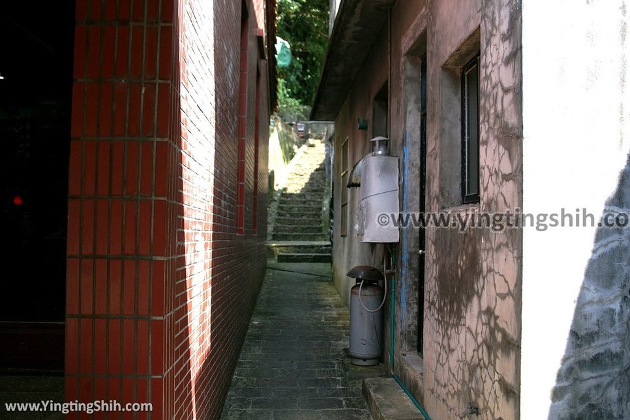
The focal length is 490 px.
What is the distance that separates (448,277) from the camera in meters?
3.43

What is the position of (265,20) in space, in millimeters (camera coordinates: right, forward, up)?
(-932, 9342, 3593)

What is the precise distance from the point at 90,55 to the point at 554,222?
236 cm

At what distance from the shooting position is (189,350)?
2949mm

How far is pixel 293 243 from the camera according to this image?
15092 mm

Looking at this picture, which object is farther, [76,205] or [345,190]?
[345,190]

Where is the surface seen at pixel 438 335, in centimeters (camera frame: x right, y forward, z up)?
(92, 365, -93)

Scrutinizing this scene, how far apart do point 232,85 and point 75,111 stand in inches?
117

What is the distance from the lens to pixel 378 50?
6300mm

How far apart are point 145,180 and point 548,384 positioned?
2179mm

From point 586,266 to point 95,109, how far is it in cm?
251

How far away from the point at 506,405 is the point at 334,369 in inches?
141

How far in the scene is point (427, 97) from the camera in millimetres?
4016

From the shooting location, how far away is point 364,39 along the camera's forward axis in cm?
650

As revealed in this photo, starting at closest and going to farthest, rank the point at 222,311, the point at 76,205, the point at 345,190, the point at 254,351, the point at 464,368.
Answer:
the point at 76,205, the point at 464,368, the point at 222,311, the point at 254,351, the point at 345,190

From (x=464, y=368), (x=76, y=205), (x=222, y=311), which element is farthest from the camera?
(x=222, y=311)

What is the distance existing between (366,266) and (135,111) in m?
3.95

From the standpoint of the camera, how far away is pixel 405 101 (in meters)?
4.79

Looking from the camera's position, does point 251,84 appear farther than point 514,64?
Yes

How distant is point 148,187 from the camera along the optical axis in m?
2.24

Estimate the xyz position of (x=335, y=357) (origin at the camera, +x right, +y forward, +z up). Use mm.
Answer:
(264, 6292, -1893)

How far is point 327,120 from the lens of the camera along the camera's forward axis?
11085 millimetres

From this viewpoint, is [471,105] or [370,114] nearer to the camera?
[471,105]
